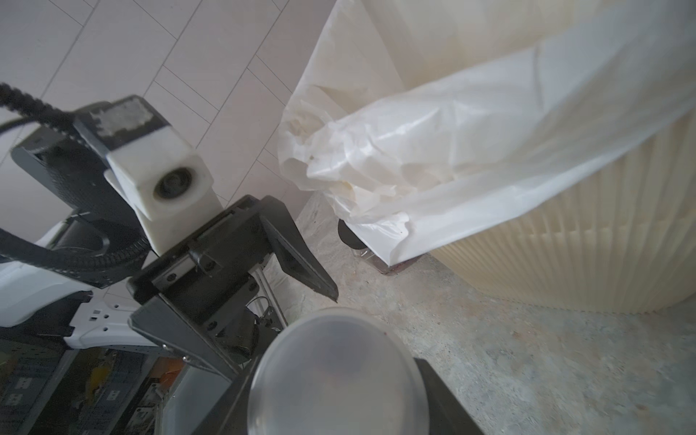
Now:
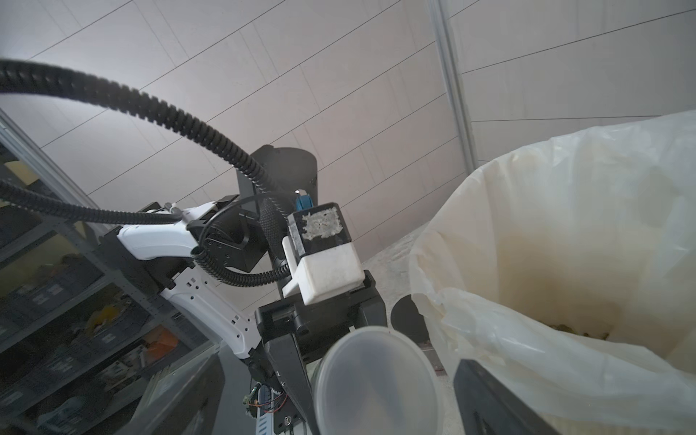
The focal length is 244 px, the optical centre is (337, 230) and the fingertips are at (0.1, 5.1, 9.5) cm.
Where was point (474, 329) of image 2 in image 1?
[344, 155]
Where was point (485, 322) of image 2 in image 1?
[356, 133]
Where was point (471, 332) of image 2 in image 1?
[343, 163]
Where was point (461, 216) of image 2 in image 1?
[341, 56]
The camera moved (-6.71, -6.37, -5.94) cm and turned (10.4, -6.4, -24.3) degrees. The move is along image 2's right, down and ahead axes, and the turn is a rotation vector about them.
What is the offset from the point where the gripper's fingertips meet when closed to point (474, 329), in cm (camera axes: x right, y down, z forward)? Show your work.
Same point in image 1: (344, 155)
Lens distortion: small, but non-square pixels can throw off triangulation
Estimated depth ≈ 15.7 cm
Right of the camera ≈ 8.9 cm
Down from the camera ≈ 5.9 cm
Offset = (right, down, depth) - fingertips = (8.9, 5.9, 15.7) - (0.1, 5.1, 9.5) = (8.8, 0.8, 6.2) cm
If I closed now, would that point be between the fingertips? no
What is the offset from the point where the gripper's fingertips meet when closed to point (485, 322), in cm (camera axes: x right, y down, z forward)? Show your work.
Same point in image 1: (356, 133)
Lens distortion: small, but non-square pixels can throw off triangulation
Estimated depth ≈ 15.5 cm
Right of the camera ≈ 9.4 cm
Down from the camera ≈ 5.4 cm
Offset = (right, down, depth) - fingertips = (9.4, 5.4, 15.5) - (0.1, 5.1, 9.5) = (9.3, 0.3, 6.0) cm
If I closed now, would that point be between the fingertips? no
